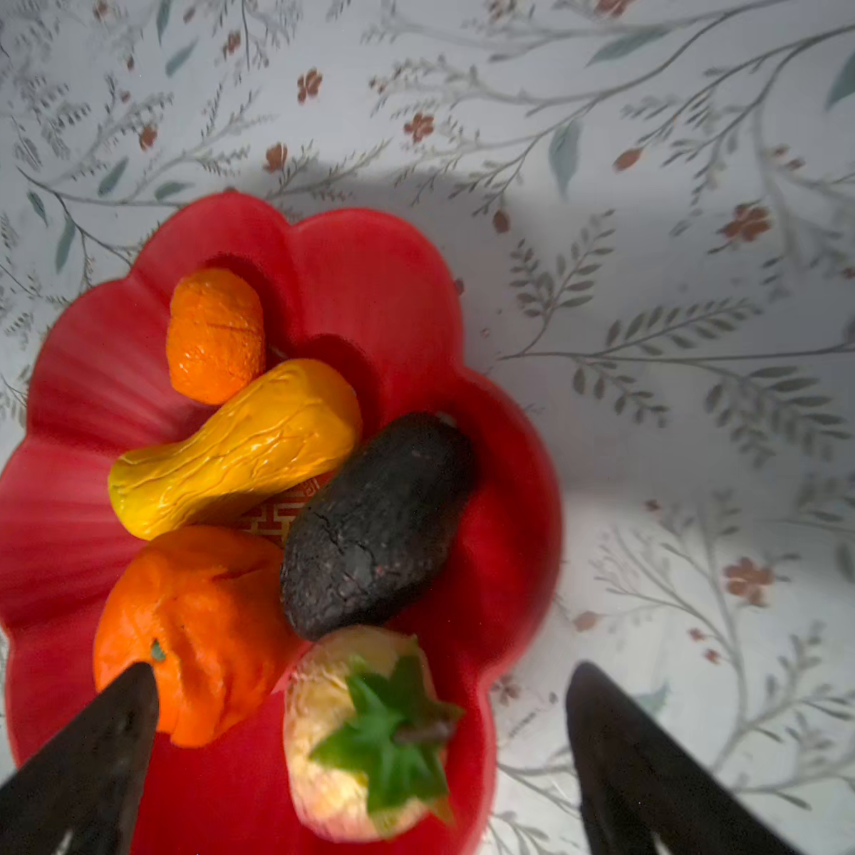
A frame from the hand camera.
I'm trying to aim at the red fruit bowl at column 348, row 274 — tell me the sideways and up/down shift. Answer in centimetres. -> 0.4 to the left, 4.9 up
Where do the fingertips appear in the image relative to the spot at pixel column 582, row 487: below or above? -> below
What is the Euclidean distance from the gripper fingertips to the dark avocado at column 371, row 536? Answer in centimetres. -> 6.2
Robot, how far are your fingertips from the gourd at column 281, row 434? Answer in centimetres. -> 10.3
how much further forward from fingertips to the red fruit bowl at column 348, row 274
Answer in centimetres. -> 13.0
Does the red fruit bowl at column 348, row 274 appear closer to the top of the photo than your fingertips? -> yes
